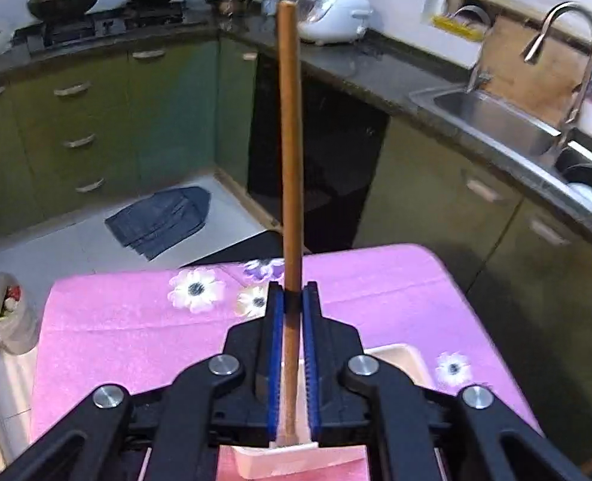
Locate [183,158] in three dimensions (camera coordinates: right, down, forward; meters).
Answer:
(-0.529, -0.382, 1.645)

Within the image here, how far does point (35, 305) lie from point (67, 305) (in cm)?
99.7

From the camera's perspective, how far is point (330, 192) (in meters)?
1.20

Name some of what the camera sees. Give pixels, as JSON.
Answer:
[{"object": "brown wooden chopstick", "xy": [291, 146]}, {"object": "holder", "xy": [399, 358]}]

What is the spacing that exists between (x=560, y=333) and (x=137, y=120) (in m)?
1.62

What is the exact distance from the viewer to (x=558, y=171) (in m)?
0.73

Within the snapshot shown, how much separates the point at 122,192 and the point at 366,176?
43.52 inches

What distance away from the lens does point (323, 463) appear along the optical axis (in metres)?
0.29

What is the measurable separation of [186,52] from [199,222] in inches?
29.05

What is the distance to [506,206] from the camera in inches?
28.91

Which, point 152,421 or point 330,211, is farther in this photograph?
point 330,211

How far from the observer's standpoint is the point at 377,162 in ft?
3.25

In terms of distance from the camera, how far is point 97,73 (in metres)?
1.11

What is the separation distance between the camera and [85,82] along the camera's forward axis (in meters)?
1.10

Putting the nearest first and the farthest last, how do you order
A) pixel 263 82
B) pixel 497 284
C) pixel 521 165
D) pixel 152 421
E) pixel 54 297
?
pixel 152 421 < pixel 54 297 < pixel 521 165 < pixel 497 284 < pixel 263 82

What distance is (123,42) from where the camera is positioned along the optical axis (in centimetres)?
108.9

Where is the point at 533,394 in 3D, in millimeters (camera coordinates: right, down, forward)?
(667, 456, 819)

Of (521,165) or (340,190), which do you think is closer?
(521,165)
